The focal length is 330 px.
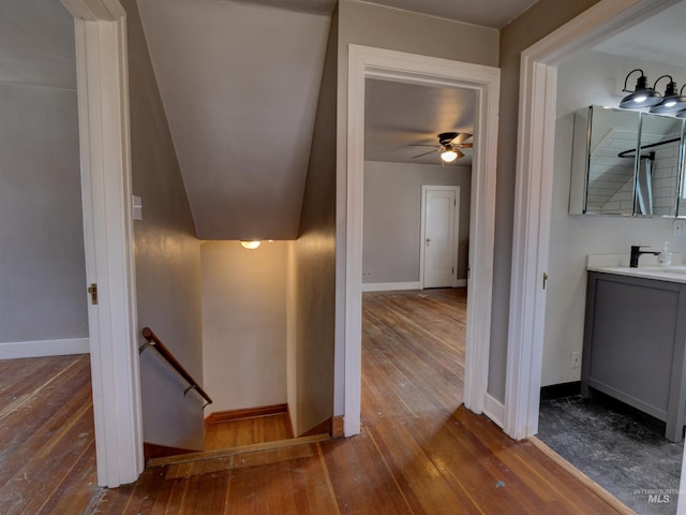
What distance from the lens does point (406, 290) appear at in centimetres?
626

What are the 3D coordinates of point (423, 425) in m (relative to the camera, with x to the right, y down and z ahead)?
(0.48, 1.00, 1.96)

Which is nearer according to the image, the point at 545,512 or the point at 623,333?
the point at 545,512

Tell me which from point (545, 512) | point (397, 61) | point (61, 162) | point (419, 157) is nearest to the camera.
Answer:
point (545, 512)

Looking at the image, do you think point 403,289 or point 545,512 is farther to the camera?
point 403,289

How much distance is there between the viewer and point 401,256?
6219 mm

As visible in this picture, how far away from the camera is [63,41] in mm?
2035

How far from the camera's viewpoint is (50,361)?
9.27 feet

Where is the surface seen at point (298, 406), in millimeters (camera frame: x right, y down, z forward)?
(-510, 1702, 3785)

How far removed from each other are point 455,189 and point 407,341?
3963 millimetres

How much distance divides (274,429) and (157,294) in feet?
11.1

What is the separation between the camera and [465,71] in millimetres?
1841

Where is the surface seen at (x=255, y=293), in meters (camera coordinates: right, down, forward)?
(-1.21, 0.50, 4.57)

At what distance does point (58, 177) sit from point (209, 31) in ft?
6.86

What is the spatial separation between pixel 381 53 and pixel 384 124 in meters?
2.17

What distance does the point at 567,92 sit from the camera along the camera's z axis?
217 cm

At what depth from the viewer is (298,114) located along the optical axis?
7.22ft

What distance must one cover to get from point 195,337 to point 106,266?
77.3 inches

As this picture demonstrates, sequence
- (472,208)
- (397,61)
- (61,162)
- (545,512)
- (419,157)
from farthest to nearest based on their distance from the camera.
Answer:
(419,157) > (61,162) > (472,208) > (397,61) > (545,512)

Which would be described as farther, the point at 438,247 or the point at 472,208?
the point at 438,247

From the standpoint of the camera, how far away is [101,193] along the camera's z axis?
1.34 meters

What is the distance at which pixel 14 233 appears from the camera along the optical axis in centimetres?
279

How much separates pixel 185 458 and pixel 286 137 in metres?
2.01
